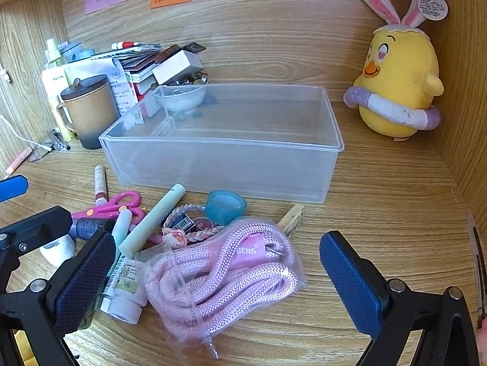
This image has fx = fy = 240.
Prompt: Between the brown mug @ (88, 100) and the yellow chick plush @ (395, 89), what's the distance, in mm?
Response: ~451 mm

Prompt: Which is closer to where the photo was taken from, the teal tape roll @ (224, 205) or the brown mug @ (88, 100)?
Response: the teal tape roll

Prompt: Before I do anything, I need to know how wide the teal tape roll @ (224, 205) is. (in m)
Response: ~0.038 m

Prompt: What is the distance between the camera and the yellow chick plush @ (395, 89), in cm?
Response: ~24.6 cm

